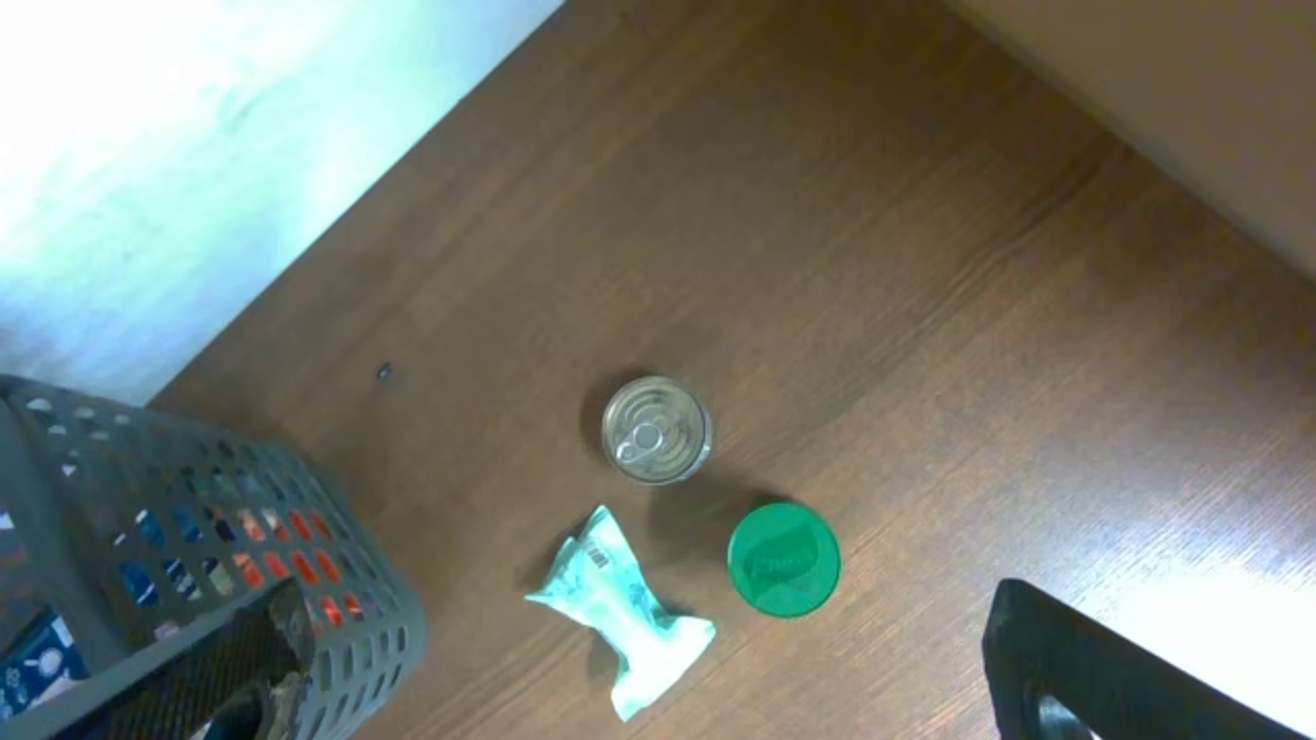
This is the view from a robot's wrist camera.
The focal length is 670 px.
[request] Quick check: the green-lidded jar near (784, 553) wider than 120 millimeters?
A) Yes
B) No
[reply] B) No
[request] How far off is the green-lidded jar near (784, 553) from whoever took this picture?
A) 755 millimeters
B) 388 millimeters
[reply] B) 388 millimeters
